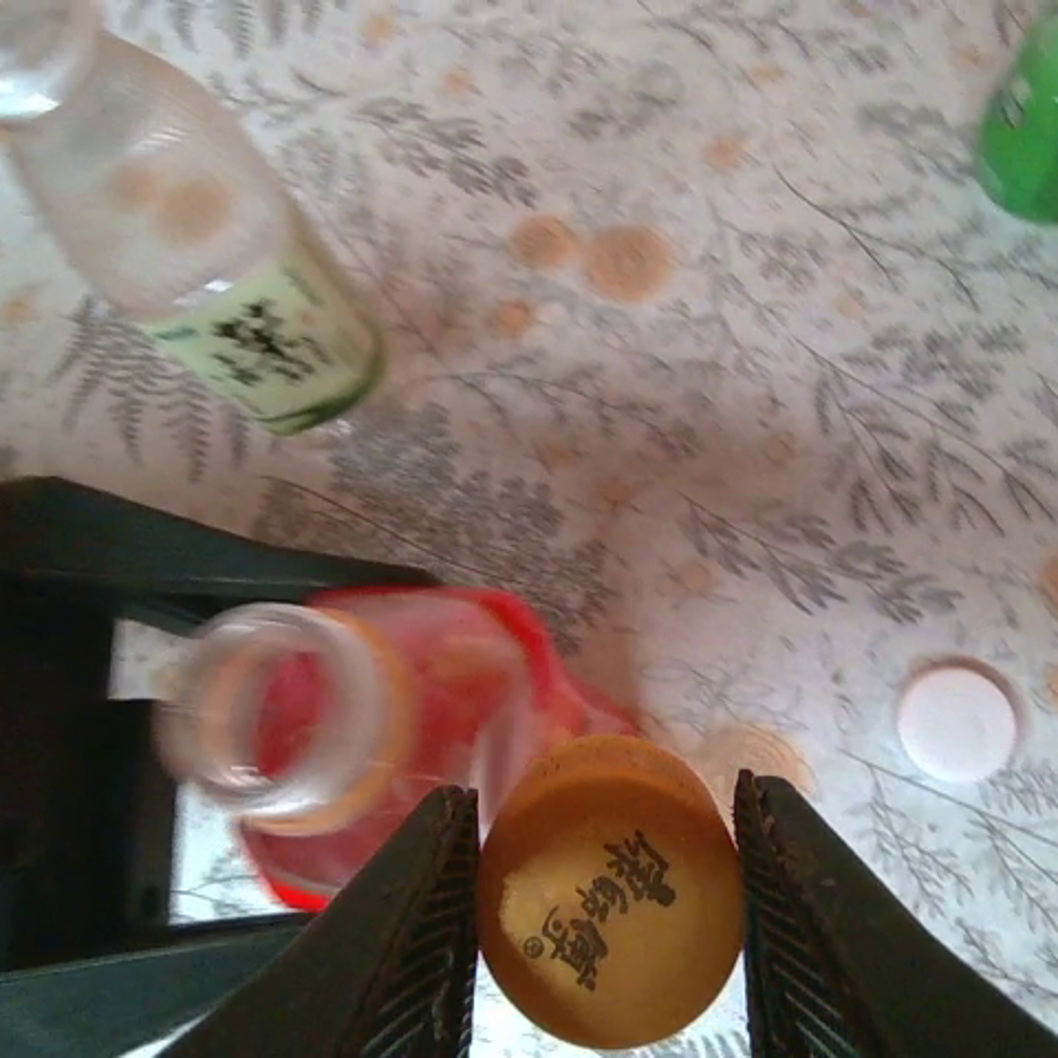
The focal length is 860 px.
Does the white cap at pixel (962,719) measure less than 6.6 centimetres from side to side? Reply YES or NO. YES
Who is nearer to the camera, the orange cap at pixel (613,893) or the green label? The orange cap
